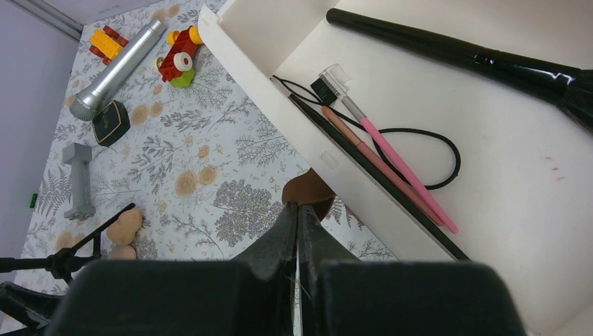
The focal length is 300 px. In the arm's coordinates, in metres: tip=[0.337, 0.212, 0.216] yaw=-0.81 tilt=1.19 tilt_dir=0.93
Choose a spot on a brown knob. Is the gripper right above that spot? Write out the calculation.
Brown knob: at (308, 190)
Where the gripper would land: (374, 236)
Error right in the image ≈ 0.005 m (measured parallel to the ground, though from here the point appears left of the landing spot)
Error up in the image ≈ 0.009 m
Image right, in the arm's axes = (cos(yaw), sin(yaw)) = (cos(-0.81), sin(-0.81)) = (0.689, -0.724)
Image up, in the arm's axes = (-sin(yaw), cos(yaw)) = (0.724, 0.689)
Move = error right * image right + error up * image up = 0.005 * (0.689, -0.724) + 0.009 * (0.724, 0.689) = (0.010, 0.003) m
Target = tip + move = (0.337, 0.212) + (0.010, 0.003) = (0.347, 0.215) m
Distance to move = sqrt(0.010^2 + 0.003^2) = 0.010 m
Lined up (within 0.02 m)? 0.010 < 0.02, so yes
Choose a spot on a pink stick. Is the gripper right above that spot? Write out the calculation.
Pink stick: at (397, 159)
Where the gripper would land: (374, 236)
Error right in the image ≈ 0.045 m
Error up in the image ≈ 0.033 m
Image right, in the arm's axes = (cos(yaw), sin(yaw)) = (cos(-0.81), sin(-0.81)) = (0.689, -0.724)
Image up, in the arm's axes = (-sin(yaw), cos(yaw)) = (0.724, 0.689)
Move = error right * image right + error up * image up = 0.045 * (0.689, -0.724) + 0.033 * (0.724, 0.689) = (0.055, -0.010) m
Target = tip + move = (0.337, 0.212) + (0.055, -0.010) = (0.392, 0.202) m
Distance to move = sqrt(0.055^2 + (-0.010)^2) = 0.056 m
Lined up (within 0.02 m)? 0.056 >= 0.02, so no
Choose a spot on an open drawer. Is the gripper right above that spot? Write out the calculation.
Open drawer: at (518, 211)
Where the gripper would land: (374, 236)
Error right in the image ≈ 0.102 m
Error up in the image ≈ -0.002 m
Image right, in the arm's axes = (cos(yaw), sin(yaw)) = (cos(-0.81), sin(-0.81)) = (0.689, -0.724)
Image up, in the arm's axes = (-sin(yaw), cos(yaw)) = (0.724, 0.689)
Move = error right * image right + error up * image up = 0.102 * (0.689, -0.724) + (-0.002) * (0.724, 0.689) = (0.069, -0.075) m
Target = tip + move = (0.337, 0.212) + (0.069, -0.075) = (0.406, 0.137) m
Distance to move = sqrt(0.069^2 + (-0.075)^2) = 0.102 m
Lined up (within 0.02 m)? 0.102 >= 0.02, so no
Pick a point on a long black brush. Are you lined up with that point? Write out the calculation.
Long black brush: at (455, 49)
Where the gripper would land: (374, 236)
Error right in the image ≈ 0.085 m
Error up in the image ≈ 0.093 m
Image right, in the arm's axes = (cos(yaw), sin(yaw)) = (cos(-0.81), sin(-0.81)) = (0.689, -0.724)
Image up, in the arm's axes = (-sin(yaw), cos(yaw)) = (0.724, 0.689)
Move = error right * image right + error up * image up = 0.085 * (0.689, -0.724) + 0.093 * (0.724, 0.689) = (0.126, 0.003) m
Target = tip + move = (0.337, 0.212) + (0.126, 0.003) = (0.463, 0.215) m
Distance to move = sqrt(0.126^2 + 0.003^2) = 0.126 m
Lined up (within 0.02 m)? 0.126 >= 0.02, so no
